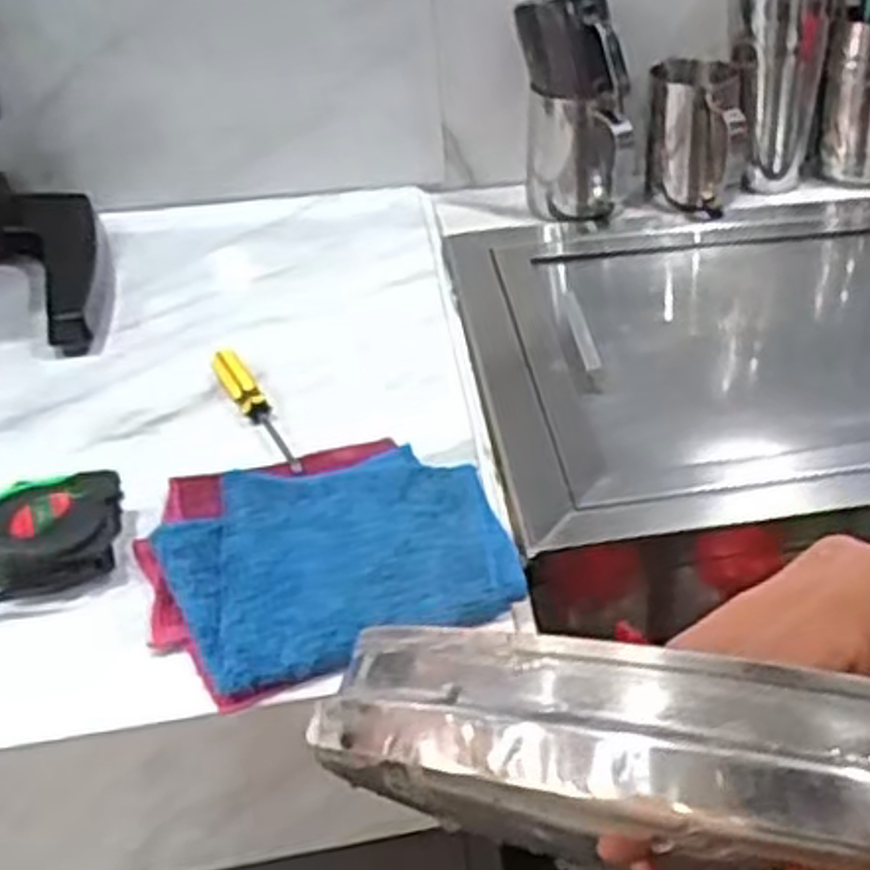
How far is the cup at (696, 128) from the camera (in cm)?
101.4
